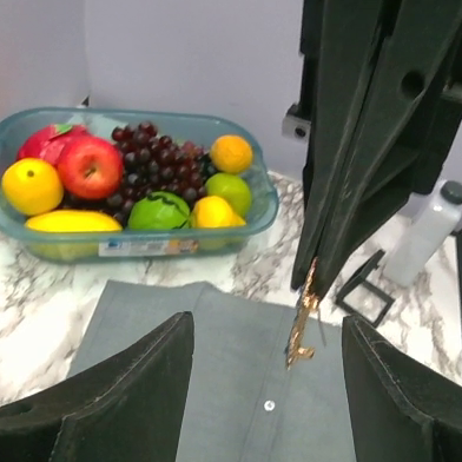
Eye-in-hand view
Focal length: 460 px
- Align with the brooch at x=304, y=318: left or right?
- right
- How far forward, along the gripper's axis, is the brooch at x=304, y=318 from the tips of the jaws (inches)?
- roughly 0.3 inches
